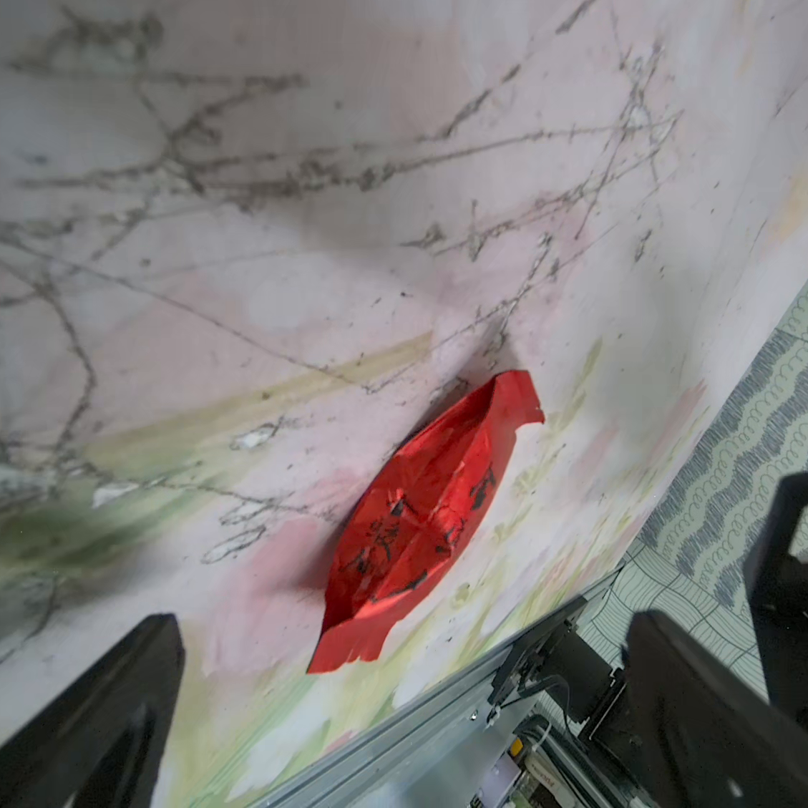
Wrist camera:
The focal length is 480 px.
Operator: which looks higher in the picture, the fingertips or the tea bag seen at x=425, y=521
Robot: the tea bag seen at x=425, y=521
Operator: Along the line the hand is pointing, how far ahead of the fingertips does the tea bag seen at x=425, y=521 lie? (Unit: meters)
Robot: 0.043 meters
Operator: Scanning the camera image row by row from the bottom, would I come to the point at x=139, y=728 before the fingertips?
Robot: yes
